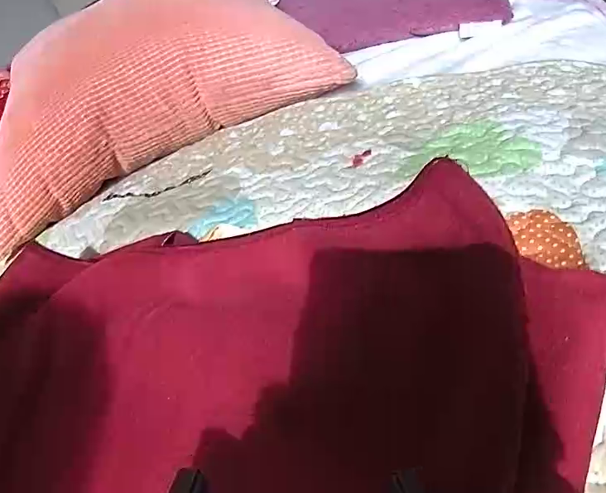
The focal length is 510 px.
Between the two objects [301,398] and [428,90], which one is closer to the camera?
[301,398]

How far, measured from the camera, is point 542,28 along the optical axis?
0.487 meters

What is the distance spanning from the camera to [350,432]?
0.168 m

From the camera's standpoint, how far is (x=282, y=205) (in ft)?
1.149

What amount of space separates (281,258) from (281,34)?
0.287 meters

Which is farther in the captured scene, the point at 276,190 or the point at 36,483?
the point at 276,190

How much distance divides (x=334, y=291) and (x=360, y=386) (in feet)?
0.185

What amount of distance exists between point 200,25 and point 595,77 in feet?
1.162

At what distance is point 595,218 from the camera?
23.6 cm

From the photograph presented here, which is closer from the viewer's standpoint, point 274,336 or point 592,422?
point 592,422

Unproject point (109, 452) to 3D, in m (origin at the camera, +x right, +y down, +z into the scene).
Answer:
(-0.088, 0.090, 0.205)

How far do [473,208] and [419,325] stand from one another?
5.9 centimetres

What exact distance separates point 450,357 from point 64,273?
0.873ft

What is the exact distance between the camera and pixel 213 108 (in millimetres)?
480

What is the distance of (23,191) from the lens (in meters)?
0.455

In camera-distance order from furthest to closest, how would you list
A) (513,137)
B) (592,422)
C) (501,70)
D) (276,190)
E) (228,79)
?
(228,79)
(501,70)
(276,190)
(513,137)
(592,422)

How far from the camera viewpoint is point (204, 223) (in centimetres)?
36.7

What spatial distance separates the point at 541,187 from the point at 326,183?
0.145m

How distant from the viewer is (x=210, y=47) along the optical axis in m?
0.451

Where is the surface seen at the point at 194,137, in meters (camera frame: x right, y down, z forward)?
(-0.107, -0.112, 0.503)

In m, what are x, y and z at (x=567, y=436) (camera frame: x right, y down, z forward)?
(0.082, 0.054, 0.134)

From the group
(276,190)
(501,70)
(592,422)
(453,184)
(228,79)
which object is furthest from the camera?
(228,79)

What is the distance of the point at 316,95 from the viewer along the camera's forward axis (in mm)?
483
